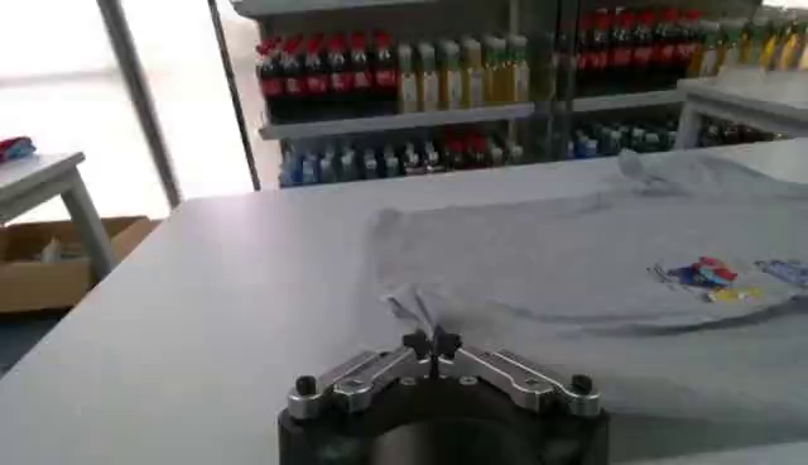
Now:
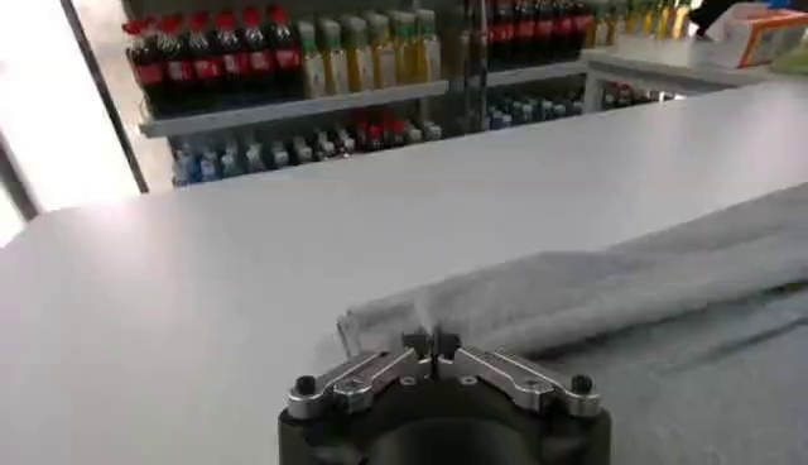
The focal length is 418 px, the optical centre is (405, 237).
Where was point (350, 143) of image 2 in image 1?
[434, 156]
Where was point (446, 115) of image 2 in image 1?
[529, 137]
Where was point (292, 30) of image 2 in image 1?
[391, 53]
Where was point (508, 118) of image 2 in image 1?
[593, 143]
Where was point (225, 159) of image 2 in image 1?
[323, 162]
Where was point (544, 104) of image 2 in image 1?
[635, 131]
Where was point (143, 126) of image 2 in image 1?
[261, 130]
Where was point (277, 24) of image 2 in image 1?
[379, 47]
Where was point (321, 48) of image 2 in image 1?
[416, 69]
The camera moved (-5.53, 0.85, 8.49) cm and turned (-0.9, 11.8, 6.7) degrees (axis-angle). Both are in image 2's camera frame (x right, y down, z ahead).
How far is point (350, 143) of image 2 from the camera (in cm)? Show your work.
Same point in image 1: (434, 156)
Lens distortion: small
With the camera's turn undone = (434, 156) rotated by (0.9, -11.8, -6.7) degrees = (337, 151)
Disparity in x = 337 − 350 = -13 px
Pixels from centre = 337 − 405 = -68 px
Depth = (focal length × move right − pixels from centre × move ahead) / disparity = (418 × (-5.53) − (-68) × 8.49) / (-13) = (-2311.54 − (-577.32)) / (-13) = -1734.22 / (-13) = 133.4 cm
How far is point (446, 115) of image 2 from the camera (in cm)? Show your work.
Same point in image 1: (529, 137)
Lens distortion: small
With the camera's turn undone = (529, 137) rotated by (0.9, -11.8, -6.7) degrees = (428, 125)
Disparity in x = 428 − 446 = -18 px
Pixels from centre = 428 − 405 = 23 px
Depth = (focal length × move right − pixels from centre × move ahead) / disparity = (418 × (-5.53) − 23 × 8.49) / (-18) = (-2311.54 − 195.27) / (-18) = -2506.81 / (-18) = 139.3 cm
